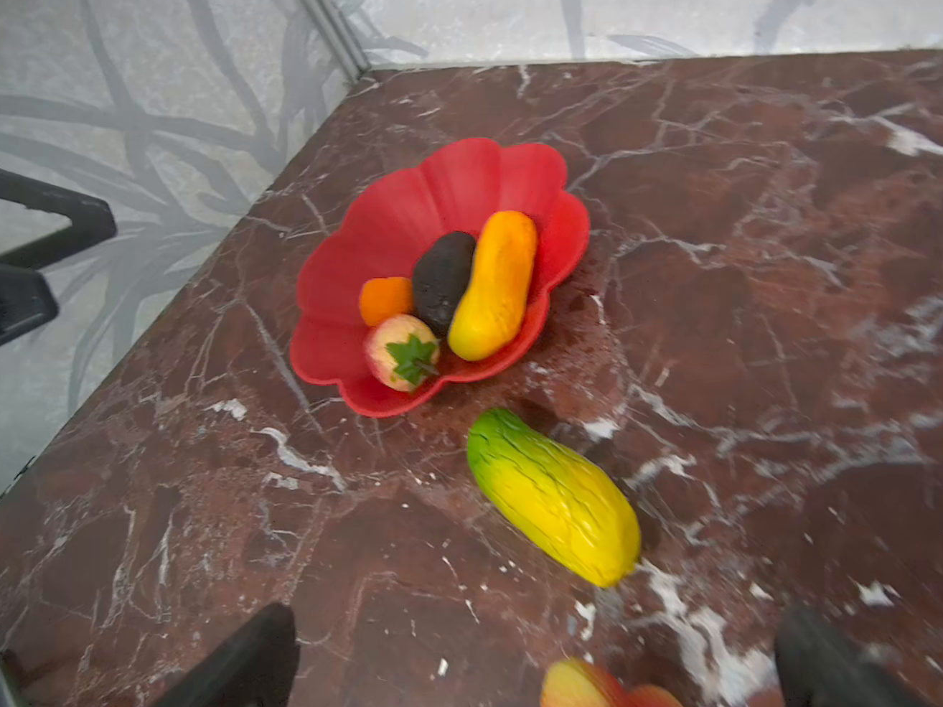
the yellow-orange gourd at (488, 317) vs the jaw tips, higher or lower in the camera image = Higher.
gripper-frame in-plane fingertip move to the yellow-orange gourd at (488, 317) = Left 26 millimetres, then down 47 millimetres.
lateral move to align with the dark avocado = Left 63 millimetres.
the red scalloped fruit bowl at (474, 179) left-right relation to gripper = Left.
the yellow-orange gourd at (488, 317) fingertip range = 255 millimetres.
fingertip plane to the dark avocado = 286 millimetres.
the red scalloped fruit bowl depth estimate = 445 millimetres.
